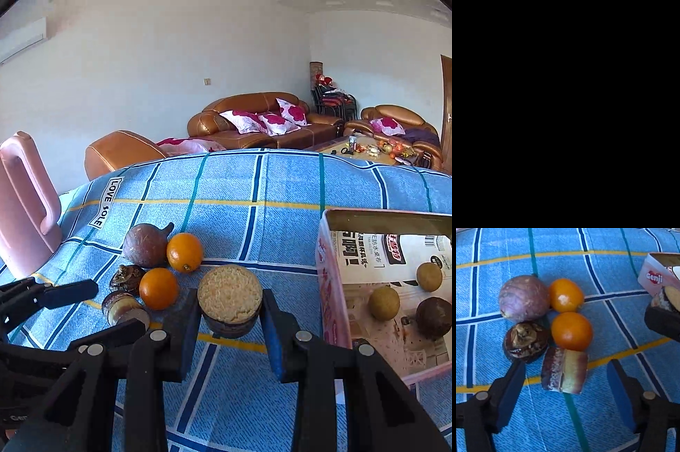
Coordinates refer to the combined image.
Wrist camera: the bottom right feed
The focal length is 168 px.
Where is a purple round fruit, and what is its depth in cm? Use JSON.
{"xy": [524, 297], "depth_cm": 13.3}
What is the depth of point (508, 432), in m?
0.097
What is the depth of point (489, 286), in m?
0.184
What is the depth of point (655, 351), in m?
0.152
